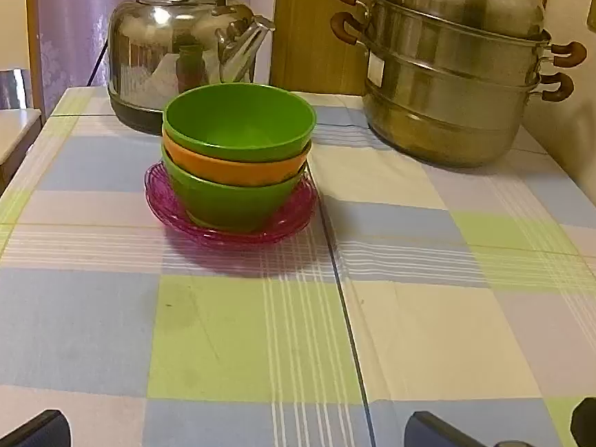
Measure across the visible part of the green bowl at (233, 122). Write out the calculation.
Physical size ≈ 14.9 cm
Opposite edges: (163, 117), (314, 125)
Size in the image = √((314 − 163)² + (125 − 117)²) = 151 px
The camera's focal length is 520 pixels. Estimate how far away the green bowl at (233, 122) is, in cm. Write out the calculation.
Depth = focal length × physical size / size in the image = 520 × 14.9 / 151 = 51.3 cm
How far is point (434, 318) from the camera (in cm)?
47.2
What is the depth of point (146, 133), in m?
0.719
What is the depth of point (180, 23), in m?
0.624
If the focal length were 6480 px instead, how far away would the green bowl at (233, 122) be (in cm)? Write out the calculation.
Depth = focal length × physical size / size in the image = 6480 × 14.9 / 151 = 639.4 cm
